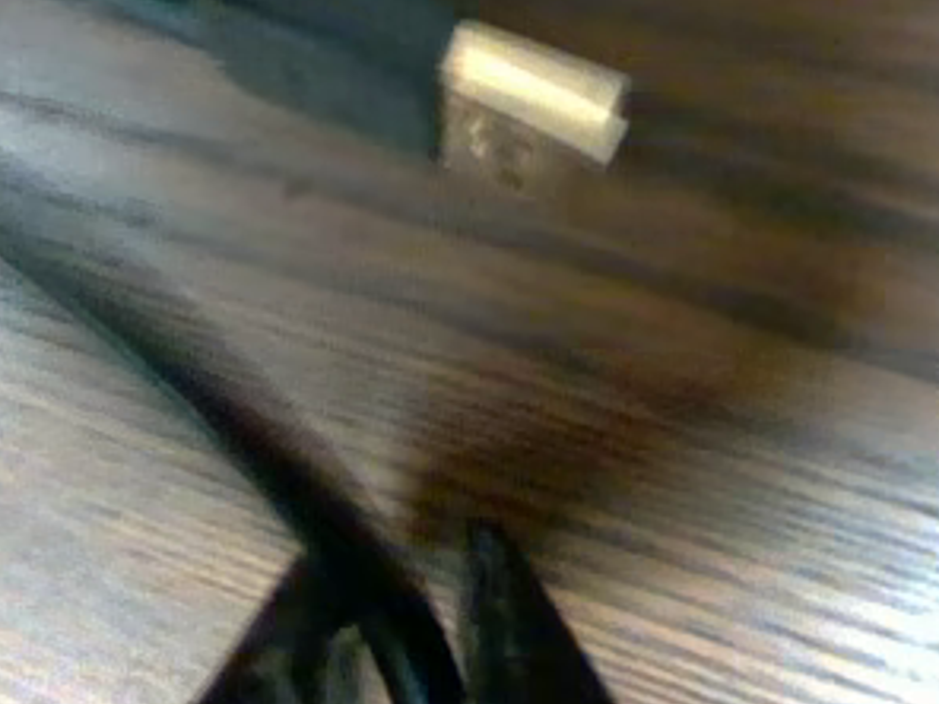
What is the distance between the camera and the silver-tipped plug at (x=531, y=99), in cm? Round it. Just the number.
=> 8
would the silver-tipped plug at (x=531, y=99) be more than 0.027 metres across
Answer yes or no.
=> no
